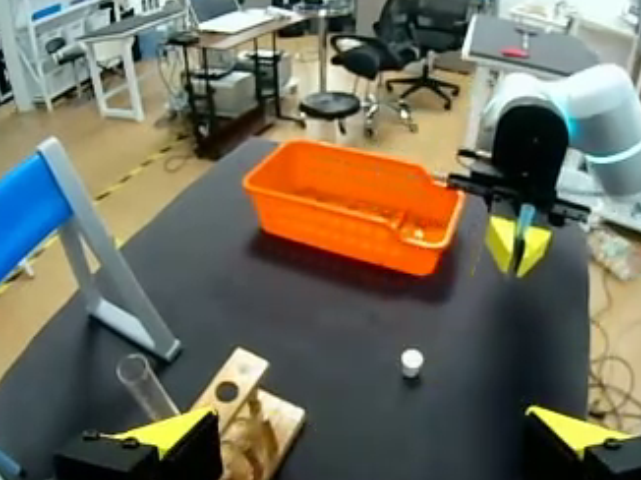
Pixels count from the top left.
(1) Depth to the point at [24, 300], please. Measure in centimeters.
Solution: Roughly 158.6 centimeters.
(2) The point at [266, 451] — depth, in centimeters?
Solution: Roughly 36.4 centimeters.
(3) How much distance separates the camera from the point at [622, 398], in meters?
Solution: 1.090 meters.
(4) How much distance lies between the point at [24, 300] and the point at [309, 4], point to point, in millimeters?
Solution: 2243 millimeters or so.
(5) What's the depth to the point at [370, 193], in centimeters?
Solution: Close to 64.8 centimeters.
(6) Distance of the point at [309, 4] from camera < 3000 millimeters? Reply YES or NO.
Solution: YES
